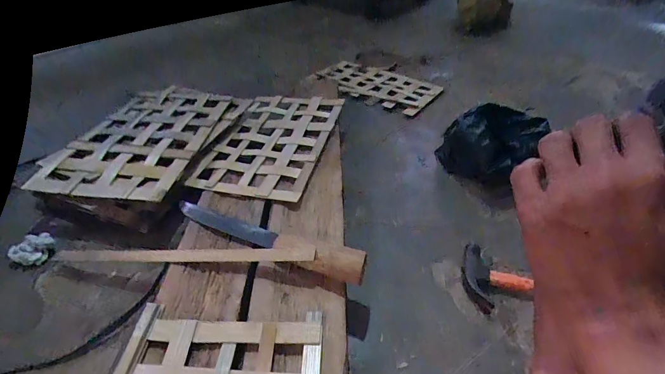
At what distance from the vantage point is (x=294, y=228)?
542mm

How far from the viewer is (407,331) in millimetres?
484

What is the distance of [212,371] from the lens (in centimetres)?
38.0

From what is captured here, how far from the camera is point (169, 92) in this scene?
829 mm

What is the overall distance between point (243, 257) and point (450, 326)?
0.968 ft

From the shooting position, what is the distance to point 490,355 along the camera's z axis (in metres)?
0.46

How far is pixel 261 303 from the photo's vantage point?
45.5 cm

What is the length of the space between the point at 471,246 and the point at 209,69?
2.989 ft

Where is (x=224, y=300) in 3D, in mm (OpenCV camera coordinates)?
(-136, 144, 454)

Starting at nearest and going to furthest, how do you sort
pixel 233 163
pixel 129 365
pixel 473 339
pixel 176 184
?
pixel 129 365
pixel 473 339
pixel 176 184
pixel 233 163

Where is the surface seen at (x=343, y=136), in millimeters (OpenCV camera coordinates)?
(25, -115, 817)

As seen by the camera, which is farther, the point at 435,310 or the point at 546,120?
the point at 546,120

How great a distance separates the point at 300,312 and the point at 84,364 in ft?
0.89

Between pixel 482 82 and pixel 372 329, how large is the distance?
91.3 cm

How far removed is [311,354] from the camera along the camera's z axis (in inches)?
15.57

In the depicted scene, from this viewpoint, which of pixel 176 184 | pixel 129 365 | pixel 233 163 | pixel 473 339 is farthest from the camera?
pixel 233 163

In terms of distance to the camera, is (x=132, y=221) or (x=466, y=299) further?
(x=132, y=221)

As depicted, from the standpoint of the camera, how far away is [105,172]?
0.60 m

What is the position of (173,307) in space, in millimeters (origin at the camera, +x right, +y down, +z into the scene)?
(-202, 154, 456)

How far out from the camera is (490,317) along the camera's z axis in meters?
0.50

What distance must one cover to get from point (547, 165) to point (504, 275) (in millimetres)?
369

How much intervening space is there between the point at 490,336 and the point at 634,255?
33.0 cm

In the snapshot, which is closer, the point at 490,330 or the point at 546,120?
the point at 490,330
